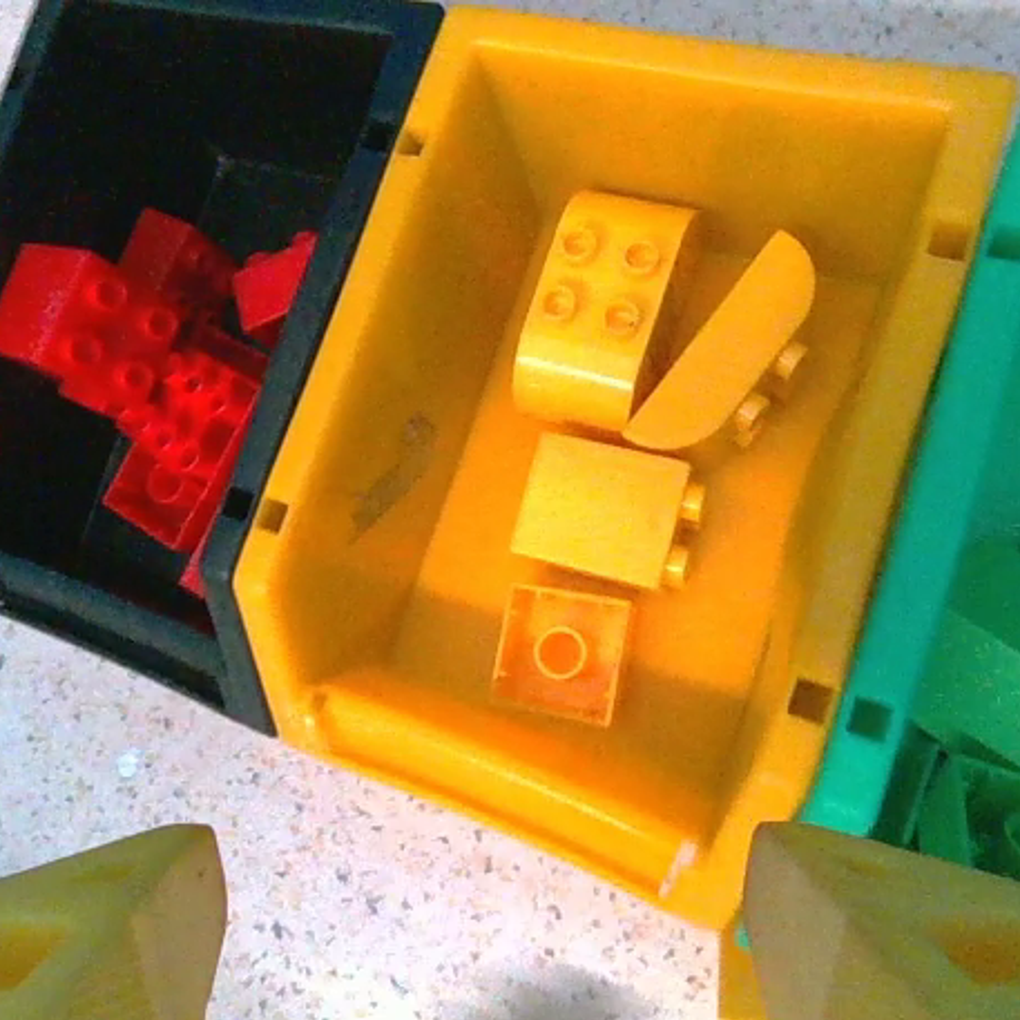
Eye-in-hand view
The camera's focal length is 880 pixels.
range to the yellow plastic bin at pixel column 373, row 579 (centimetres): 23
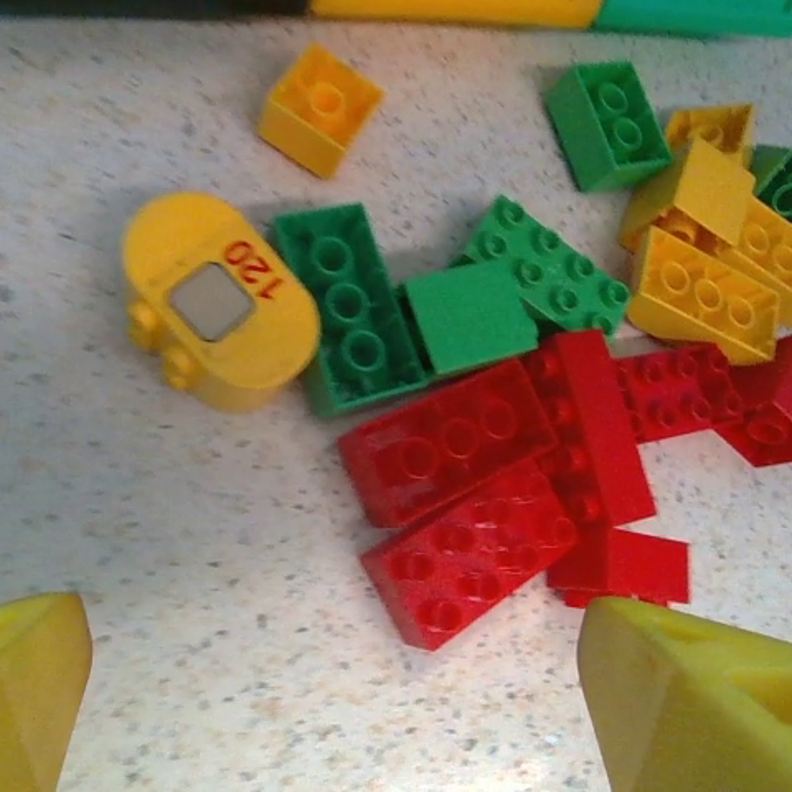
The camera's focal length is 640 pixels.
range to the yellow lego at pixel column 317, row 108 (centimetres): 22
